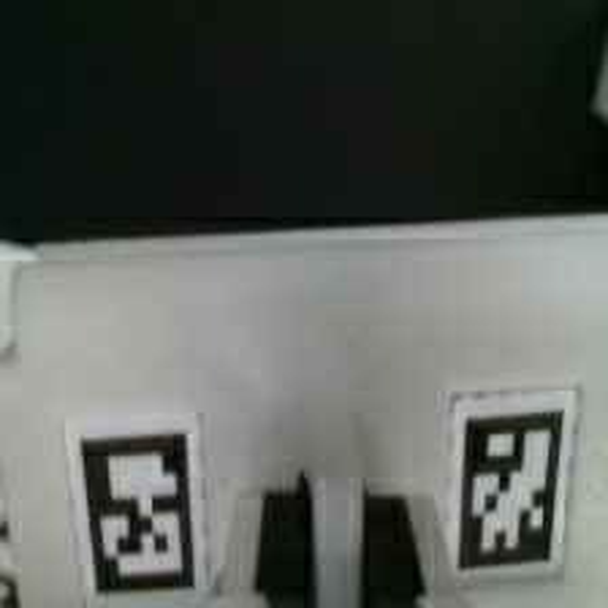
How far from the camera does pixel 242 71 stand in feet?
0.509

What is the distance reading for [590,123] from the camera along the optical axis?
0.140 metres

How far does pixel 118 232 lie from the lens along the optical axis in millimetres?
177

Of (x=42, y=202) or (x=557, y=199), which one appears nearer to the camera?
(x=557, y=199)

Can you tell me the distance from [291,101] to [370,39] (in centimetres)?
3.0

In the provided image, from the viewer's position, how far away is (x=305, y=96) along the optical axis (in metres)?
0.153

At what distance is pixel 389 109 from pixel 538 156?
0.051 m

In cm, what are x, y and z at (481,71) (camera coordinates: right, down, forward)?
(5.7, -4.2, 14.2)

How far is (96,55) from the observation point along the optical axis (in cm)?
16.3

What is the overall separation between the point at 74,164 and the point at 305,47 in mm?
98

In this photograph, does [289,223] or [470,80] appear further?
[289,223]

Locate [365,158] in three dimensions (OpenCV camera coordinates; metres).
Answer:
(0.021, -0.029, 0.155)

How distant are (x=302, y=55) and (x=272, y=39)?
0.011m

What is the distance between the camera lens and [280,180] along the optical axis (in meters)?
0.162

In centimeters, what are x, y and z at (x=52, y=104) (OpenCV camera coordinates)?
(-10.0, -4.3, 16.9)

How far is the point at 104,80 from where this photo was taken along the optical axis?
16.5 cm

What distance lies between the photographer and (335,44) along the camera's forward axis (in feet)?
0.484

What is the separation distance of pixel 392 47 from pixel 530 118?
48mm

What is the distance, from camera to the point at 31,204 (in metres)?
0.178

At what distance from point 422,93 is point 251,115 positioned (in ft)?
0.201
